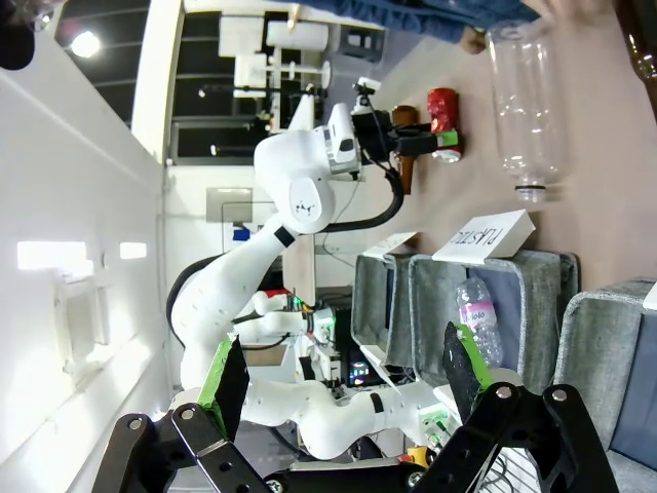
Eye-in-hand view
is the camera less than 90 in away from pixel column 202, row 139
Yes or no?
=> No.
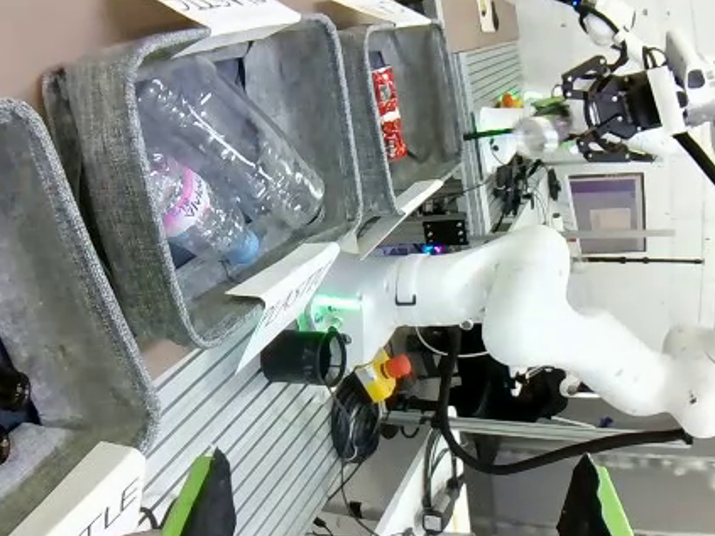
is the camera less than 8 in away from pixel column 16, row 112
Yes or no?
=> No.
